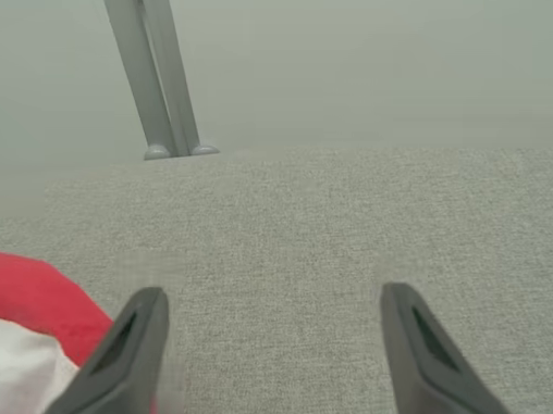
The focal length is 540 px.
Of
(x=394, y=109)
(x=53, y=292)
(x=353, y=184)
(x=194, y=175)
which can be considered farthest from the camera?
(x=394, y=109)

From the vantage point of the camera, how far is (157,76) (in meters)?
0.698

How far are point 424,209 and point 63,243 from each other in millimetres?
223

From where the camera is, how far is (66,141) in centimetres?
74.8

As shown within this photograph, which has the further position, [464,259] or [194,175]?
[194,175]

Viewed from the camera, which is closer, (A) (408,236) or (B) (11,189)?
(A) (408,236)

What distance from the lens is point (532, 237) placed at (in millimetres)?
292

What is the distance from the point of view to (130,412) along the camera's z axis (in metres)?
0.082

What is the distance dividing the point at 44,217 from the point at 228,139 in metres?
0.392

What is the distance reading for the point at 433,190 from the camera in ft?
1.123

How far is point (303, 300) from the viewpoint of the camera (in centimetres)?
26.6

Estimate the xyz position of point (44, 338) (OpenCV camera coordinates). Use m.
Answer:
(-0.075, 0.043, 0.169)

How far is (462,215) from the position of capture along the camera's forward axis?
0.315 meters

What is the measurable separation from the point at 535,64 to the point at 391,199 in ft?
1.437

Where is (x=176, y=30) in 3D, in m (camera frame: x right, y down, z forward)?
(-0.118, -0.209, 0.661)

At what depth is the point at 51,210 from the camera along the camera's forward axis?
379 millimetres

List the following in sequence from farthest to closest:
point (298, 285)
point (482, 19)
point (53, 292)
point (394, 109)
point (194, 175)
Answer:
1. point (394, 109)
2. point (482, 19)
3. point (194, 175)
4. point (298, 285)
5. point (53, 292)

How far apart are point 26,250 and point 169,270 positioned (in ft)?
0.340

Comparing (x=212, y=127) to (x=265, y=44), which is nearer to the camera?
(x=265, y=44)

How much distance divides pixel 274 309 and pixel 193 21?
48.3 centimetres

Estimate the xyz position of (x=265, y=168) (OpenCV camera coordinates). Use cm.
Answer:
(-0.8, -2.7, 40.4)

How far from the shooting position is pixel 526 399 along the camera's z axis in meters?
0.208

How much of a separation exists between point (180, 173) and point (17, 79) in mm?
412
